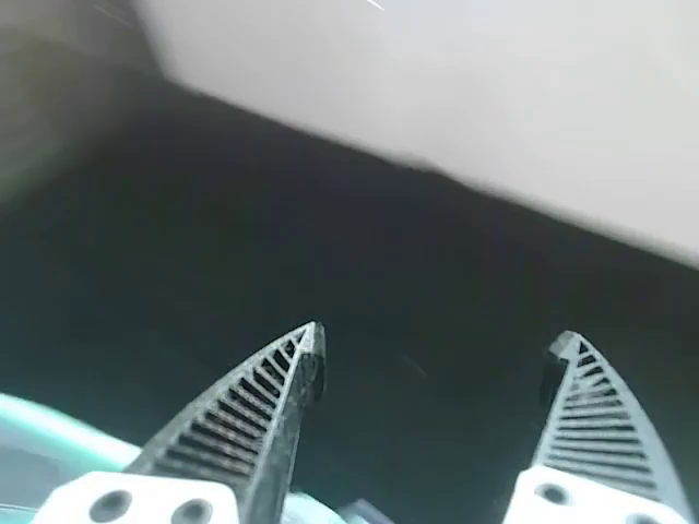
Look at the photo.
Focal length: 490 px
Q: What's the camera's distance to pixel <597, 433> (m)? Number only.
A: 0.092
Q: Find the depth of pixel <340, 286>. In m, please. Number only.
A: 0.462
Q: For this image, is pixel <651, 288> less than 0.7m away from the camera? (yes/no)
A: yes
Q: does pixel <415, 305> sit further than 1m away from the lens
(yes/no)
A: no
